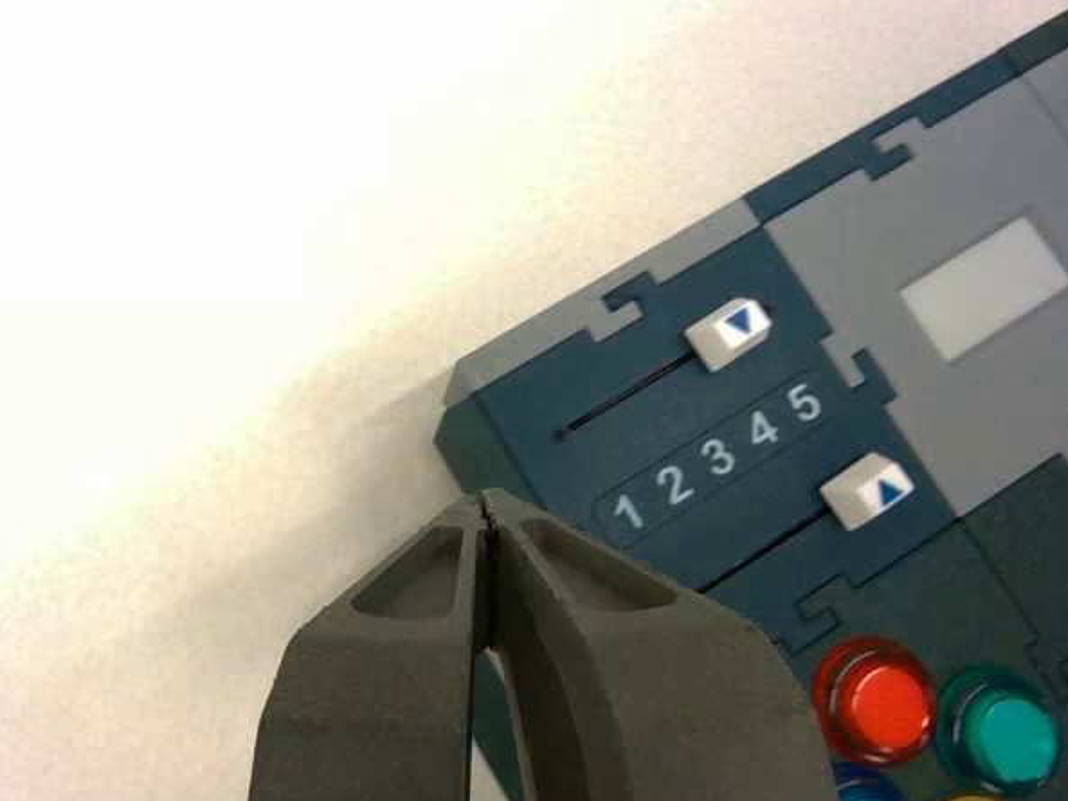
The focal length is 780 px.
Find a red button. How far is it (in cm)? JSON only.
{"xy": [874, 692], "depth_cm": 19.9}
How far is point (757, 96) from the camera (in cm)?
33.0
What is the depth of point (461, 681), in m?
0.07
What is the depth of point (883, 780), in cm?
20.2
